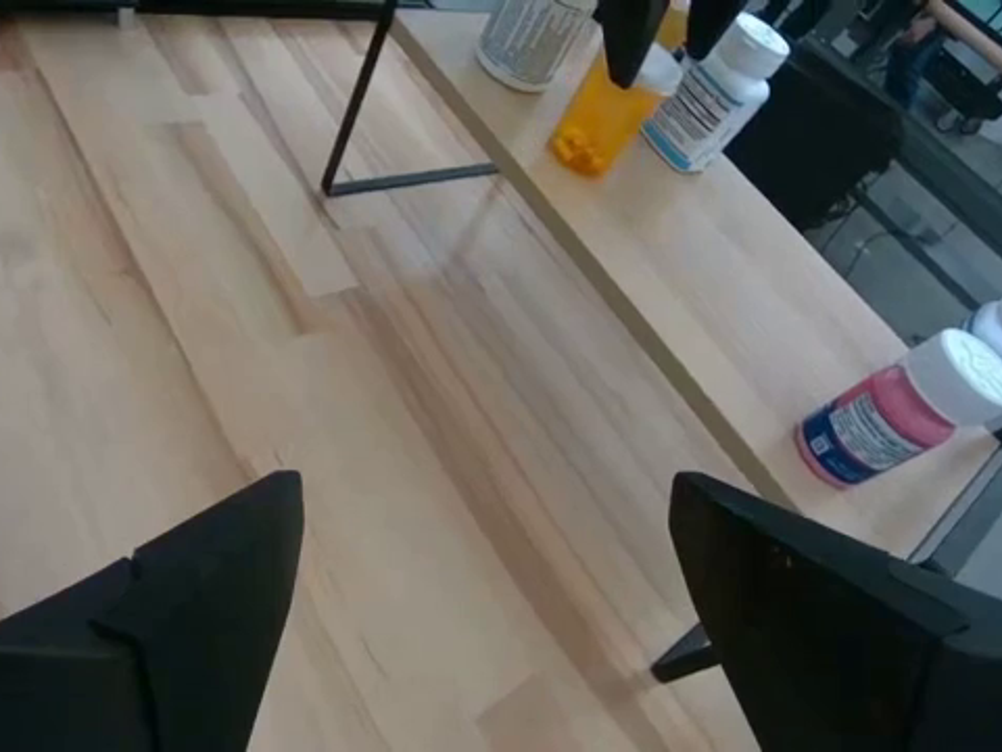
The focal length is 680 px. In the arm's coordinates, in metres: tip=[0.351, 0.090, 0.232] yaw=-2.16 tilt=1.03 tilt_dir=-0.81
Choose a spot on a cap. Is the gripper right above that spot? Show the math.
Cap: at (963, 379)
Going straight down, the gripper lands at: (263, 733)
Error right in the image ≈ 0.225 m
Error up in the image ≈ 0.105 m
Image right, in the arm's axes = (cos(yaw), sin(yaw)) = (cos(-2.16), sin(-2.16)) = (-0.556, -0.831)
Image up, in the arm's axes = (-sin(yaw), cos(yaw)) = (0.831, -0.556)
Move = error right · image right + error up · image up = 0.225 · (-0.556, -0.831) + 0.105 · (0.831, -0.556) = (-0.038, -0.245) m
New position = tip + move = (0.351, 0.090) + (-0.038, -0.245) = (0.313, -0.155) m
Length of the move = √((-0.038)² + (-0.245)²) = 0.248 m
Lined up (within 0.02 m)? 0.248 ≥ 0.02, so no
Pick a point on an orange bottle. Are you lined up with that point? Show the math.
Orange bottle: at (610, 107)
Going straight down, the gripper lands at: (263, 733)
Error right in the image ≈ 0.114 m
Error up in the image ≈ 0.274 m
Image right, in the arm's axes = (cos(yaw), sin(yaw)) = (cos(-2.16), sin(-2.16)) = (-0.556, -0.831)
Image up, in the arm's axes = (-sin(yaw), cos(yaw)) = (0.831, -0.556)
Move = error right · image right + error up · image up = 0.114 · (-0.556, -0.831) + 0.274 · (0.831, -0.556) = (0.164, -0.247) m
New position = tip + move = (0.351, 0.090) + (0.164, -0.247) = (0.515, -0.157) m
Length of the move = √(0.164² + (-0.247)²) = 0.296 m
Lined up (within 0.02 m)? 0.296 ≥ 0.02, so no
